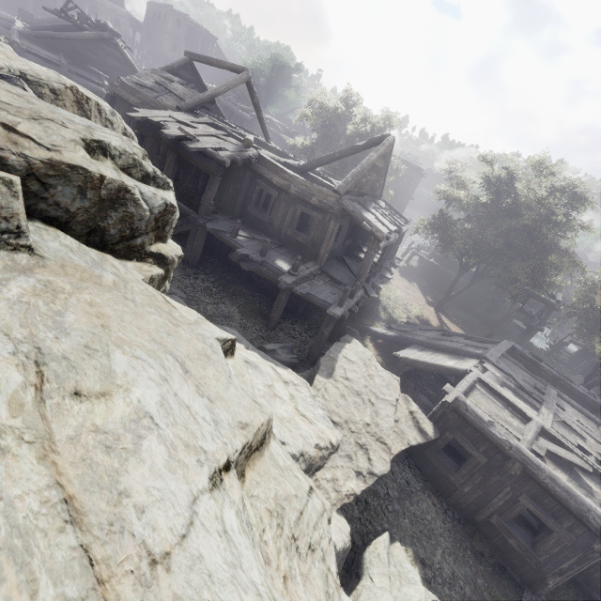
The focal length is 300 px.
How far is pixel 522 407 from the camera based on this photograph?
10.3 metres

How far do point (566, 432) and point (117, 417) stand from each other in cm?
1408

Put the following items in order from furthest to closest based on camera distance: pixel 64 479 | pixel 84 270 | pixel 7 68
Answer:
1. pixel 7 68
2. pixel 84 270
3. pixel 64 479

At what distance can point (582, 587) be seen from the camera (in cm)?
929

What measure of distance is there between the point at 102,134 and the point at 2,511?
5.20 meters

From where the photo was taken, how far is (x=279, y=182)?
1333cm

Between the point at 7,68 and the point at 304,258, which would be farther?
the point at 304,258

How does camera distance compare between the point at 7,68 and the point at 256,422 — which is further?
the point at 7,68

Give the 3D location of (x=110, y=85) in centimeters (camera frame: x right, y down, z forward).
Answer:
(-1014, -1145, 1603)

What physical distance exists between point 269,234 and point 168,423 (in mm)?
13128

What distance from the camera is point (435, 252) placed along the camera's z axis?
102ft

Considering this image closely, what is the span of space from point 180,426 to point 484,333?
100ft

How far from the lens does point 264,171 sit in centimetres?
1354

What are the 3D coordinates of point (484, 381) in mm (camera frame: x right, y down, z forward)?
(6620, 2929, 10836)

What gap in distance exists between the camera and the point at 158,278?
5.43m

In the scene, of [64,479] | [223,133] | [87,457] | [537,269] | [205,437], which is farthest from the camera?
[537,269]

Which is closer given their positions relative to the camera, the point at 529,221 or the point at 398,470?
the point at 398,470

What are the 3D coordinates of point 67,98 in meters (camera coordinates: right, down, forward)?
(-4.97, -4.31, 6.39)

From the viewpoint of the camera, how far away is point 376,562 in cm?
662

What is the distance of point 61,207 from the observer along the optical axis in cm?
345

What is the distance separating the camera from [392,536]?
790 centimetres

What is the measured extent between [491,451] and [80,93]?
555 inches

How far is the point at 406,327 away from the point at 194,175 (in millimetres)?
14704
